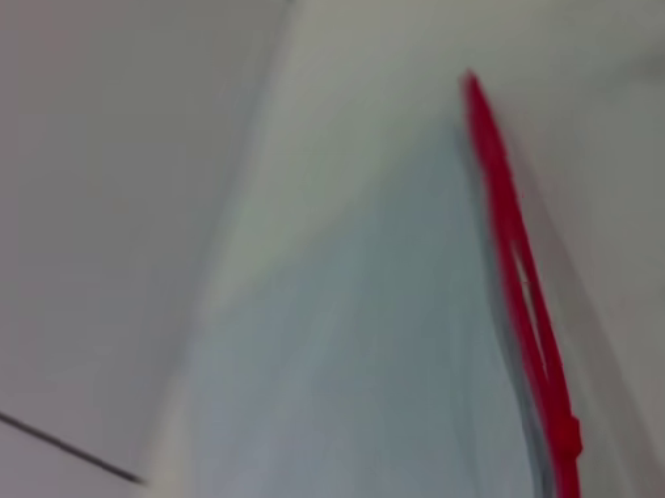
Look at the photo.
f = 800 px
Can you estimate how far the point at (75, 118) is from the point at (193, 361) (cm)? Estimated: 15.6cm.
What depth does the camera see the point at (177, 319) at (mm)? The camera is 483mm from the point at (177, 319).
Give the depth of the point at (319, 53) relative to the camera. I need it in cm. Close to 57.4cm.
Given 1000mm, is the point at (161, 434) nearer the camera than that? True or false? true
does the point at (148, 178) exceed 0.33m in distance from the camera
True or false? true
